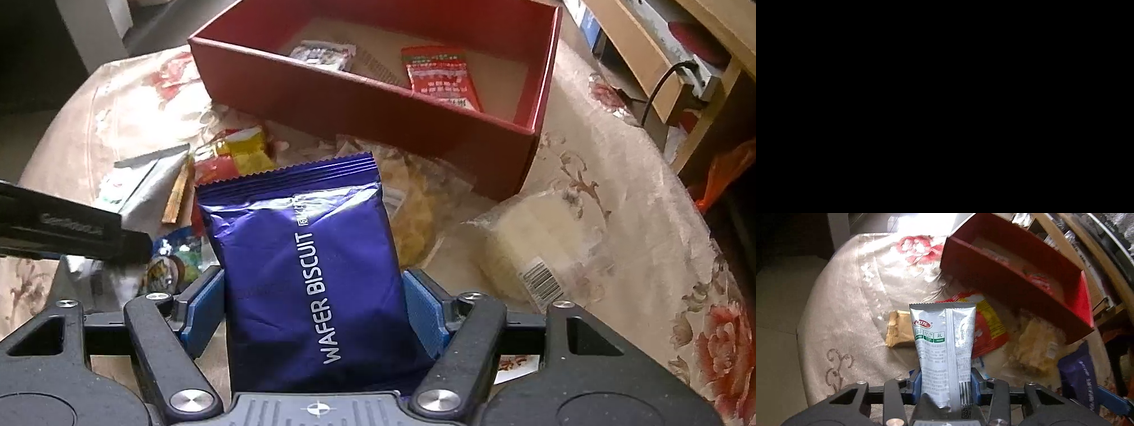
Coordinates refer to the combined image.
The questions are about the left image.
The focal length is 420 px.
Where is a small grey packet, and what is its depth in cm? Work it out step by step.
Location: (323, 54)
Edges: (290, 51), (353, 58)
Apparent size = sqrt((353 - 290)**2 + (58 - 51)**2) = 63 px
Real size ~ 5.7 cm
Depth = focal length * real size / apparent size = 420 * 5.7 / 63 = 38.0 cm
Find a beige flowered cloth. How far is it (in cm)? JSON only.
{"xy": [654, 251], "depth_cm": 22.1}
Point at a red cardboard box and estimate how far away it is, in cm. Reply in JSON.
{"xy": [514, 143], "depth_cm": 22.2}
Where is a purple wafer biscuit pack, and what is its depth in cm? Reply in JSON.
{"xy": [308, 261], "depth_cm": 13.0}
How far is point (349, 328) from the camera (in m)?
0.120
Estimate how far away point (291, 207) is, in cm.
13.9
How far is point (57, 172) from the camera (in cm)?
33.8
